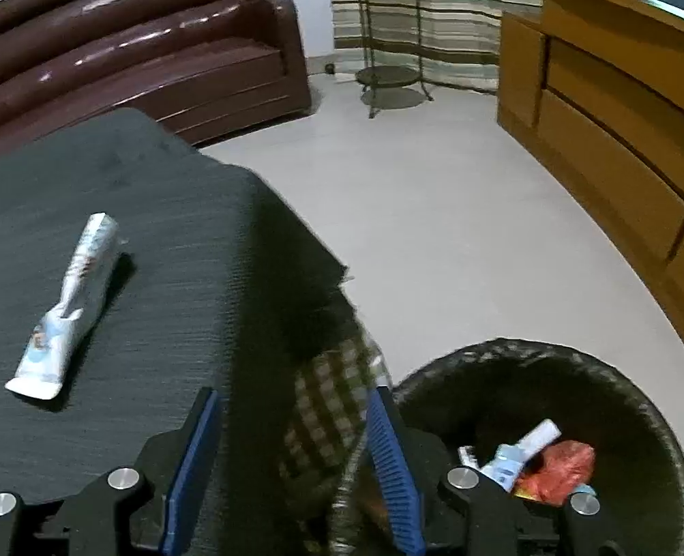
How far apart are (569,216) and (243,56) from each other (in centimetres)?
127.2

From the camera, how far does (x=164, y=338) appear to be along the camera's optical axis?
0.537 ft

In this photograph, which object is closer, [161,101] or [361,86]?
[161,101]

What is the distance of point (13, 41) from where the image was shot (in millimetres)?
1232

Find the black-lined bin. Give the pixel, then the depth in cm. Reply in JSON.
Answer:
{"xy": [636, 401], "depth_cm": 22.4}

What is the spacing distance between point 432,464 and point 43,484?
0.140 metres

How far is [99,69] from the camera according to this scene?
4.795 feet

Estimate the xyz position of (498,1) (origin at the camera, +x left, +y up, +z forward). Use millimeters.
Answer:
(-673, 1129, 1369)

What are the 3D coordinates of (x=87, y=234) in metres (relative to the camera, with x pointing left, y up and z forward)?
(0.119, 0.022, 0.172)

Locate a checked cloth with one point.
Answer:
(329,401)

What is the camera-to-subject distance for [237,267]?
195 millimetres

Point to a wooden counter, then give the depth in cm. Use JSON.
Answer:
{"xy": [636, 128], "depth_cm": 77.1}

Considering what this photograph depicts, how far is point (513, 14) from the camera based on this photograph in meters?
1.126

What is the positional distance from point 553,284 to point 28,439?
1022mm

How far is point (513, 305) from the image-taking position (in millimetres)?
892

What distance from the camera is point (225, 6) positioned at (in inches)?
62.17

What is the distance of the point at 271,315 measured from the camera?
8.73 inches

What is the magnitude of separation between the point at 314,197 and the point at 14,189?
0.957m

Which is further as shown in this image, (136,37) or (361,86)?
(361,86)

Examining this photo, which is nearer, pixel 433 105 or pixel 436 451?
pixel 436 451
